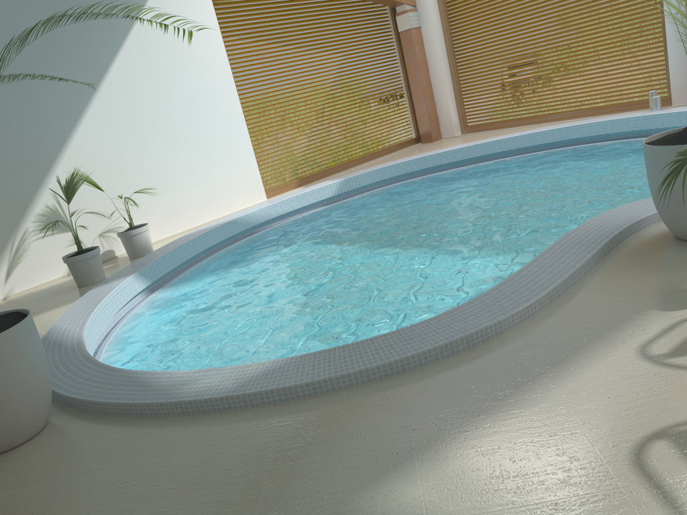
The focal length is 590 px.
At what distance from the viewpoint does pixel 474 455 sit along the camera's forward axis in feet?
7.35

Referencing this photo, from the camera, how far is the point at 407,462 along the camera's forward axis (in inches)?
90.5

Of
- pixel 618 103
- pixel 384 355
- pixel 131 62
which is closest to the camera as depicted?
pixel 384 355

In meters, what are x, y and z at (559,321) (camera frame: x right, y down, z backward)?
(1.14, 0.34, -3.12)

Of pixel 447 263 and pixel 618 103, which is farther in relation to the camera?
pixel 618 103

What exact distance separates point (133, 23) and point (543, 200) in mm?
5824

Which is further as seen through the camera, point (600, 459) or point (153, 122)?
point (153, 122)

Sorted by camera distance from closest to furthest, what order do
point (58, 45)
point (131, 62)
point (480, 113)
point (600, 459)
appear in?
1. point (600, 459)
2. point (58, 45)
3. point (131, 62)
4. point (480, 113)

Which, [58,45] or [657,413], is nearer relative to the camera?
[657,413]

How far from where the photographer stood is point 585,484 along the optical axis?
1963 mm

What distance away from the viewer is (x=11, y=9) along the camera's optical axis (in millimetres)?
7031

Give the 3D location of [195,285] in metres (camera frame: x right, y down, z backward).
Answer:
(-1.65, 0.32, -6.62)

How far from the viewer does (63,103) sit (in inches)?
294

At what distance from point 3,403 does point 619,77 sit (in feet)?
32.2

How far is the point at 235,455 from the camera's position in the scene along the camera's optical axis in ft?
8.64

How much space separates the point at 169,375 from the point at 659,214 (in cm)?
322

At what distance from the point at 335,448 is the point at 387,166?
758 centimetres

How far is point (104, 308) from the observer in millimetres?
5553

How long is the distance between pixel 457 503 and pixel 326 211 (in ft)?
23.5

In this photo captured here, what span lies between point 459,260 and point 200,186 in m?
4.83

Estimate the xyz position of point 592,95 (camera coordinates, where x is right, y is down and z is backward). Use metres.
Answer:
(4.23, -2.76, -10.12)

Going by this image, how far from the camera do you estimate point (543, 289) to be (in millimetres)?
3373

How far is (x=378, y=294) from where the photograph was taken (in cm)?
495
